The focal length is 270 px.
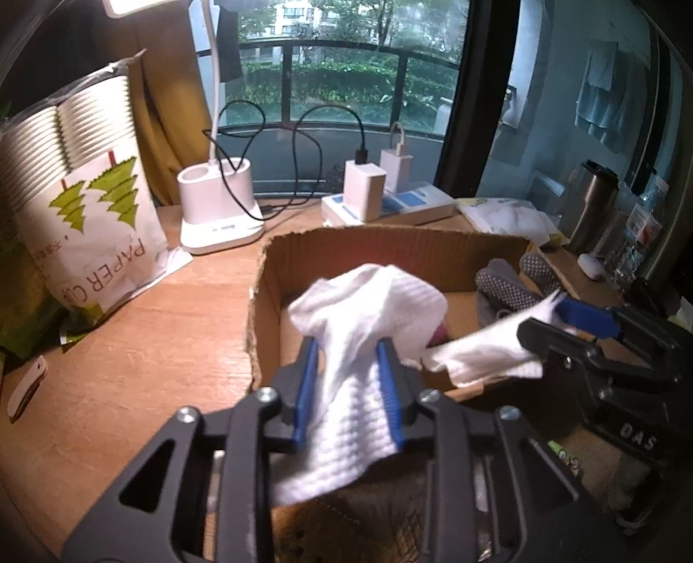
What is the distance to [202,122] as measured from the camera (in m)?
0.24

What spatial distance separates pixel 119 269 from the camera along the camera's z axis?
18.1 cm

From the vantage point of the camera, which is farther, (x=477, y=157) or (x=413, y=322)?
(x=477, y=157)

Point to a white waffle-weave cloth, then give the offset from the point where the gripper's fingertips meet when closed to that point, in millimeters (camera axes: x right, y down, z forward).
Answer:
(368, 329), offset (11, -13, -16)

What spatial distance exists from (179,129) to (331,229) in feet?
0.81

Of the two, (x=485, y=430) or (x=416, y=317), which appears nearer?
(x=485, y=430)

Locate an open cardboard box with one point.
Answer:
[390,256]

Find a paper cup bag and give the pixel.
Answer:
(82,208)

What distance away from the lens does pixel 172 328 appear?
196 millimetres

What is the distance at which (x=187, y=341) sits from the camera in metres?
0.19

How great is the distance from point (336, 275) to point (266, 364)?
0.11 m

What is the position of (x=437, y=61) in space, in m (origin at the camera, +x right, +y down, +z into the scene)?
(0.170, -0.396, 0.337)

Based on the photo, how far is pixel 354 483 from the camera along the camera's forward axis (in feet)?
0.43

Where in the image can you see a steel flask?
(593, 204)

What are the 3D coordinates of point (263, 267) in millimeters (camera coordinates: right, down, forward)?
(-53, -8, 169)

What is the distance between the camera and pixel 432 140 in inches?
18.08

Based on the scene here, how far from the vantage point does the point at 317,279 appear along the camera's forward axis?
22.5cm

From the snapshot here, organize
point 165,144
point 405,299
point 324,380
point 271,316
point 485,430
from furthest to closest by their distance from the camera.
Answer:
point 165,144 → point 271,316 → point 405,299 → point 324,380 → point 485,430

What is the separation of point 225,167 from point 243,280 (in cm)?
14.1

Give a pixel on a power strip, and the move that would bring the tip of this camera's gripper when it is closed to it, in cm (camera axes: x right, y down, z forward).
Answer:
[390,204], offset (5.9, -13.2, 19.8)

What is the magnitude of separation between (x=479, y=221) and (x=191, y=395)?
0.40m

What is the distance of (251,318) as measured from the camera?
13.5 centimetres
